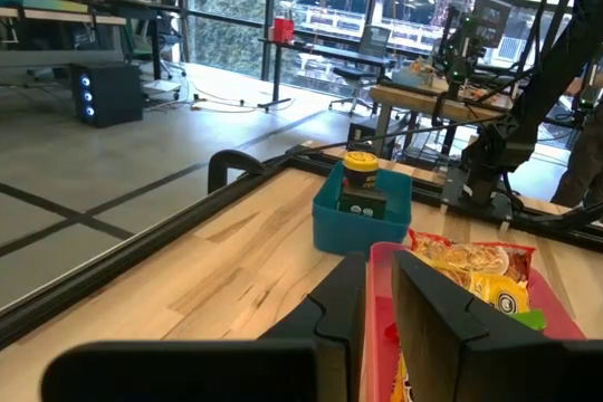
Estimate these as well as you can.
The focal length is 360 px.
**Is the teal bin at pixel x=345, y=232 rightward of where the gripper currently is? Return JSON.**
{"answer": false}

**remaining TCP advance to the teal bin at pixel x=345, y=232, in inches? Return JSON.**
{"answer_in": 12.6}

